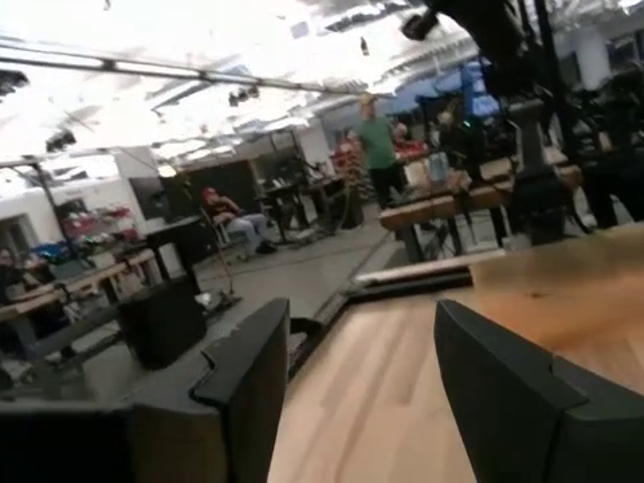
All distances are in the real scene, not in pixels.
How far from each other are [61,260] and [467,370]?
459.8cm

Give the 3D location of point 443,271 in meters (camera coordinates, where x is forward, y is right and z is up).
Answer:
(0.817, 0.230, -0.057)

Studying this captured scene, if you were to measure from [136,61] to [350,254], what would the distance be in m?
3.141

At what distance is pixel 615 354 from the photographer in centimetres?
43.6

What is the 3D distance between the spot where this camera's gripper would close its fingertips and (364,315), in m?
0.666

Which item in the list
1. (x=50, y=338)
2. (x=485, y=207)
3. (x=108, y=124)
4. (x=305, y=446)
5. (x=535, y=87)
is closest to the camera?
(x=305, y=446)

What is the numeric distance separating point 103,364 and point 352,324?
156.17 inches

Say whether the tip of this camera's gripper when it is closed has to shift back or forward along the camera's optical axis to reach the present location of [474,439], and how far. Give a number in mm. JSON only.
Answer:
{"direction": "back", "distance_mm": 24}

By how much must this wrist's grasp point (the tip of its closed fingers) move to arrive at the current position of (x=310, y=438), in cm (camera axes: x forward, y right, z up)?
(35.4, -2.4, -19.1)

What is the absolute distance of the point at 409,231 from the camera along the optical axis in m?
1.881

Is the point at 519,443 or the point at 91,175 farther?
the point at 91,175

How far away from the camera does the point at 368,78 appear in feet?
19.255

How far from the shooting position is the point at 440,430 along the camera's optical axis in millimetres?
411

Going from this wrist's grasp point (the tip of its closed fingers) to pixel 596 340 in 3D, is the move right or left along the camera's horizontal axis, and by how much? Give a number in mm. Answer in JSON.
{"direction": "right", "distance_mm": 289}

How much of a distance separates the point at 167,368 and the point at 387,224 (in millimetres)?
2427

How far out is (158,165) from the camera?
18.820 feet

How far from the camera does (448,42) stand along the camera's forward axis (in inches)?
216.99

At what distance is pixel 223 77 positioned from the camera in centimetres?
537.2

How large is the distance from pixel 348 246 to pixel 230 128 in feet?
7.562

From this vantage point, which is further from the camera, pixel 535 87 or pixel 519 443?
pixel 535 87

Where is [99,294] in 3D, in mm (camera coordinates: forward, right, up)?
(3858, -1959, -469)

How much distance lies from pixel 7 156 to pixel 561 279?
611.1cm

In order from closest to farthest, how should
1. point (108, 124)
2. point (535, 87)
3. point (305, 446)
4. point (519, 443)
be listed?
point (519, 443) < point (305, 446) < point (535, 87) < point (108, 124)

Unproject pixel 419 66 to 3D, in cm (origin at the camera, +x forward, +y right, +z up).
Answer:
(565.9, 127.6, 228.8)

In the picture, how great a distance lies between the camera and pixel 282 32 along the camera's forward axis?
550.9 centimetres

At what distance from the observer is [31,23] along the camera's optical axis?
10.948 ft
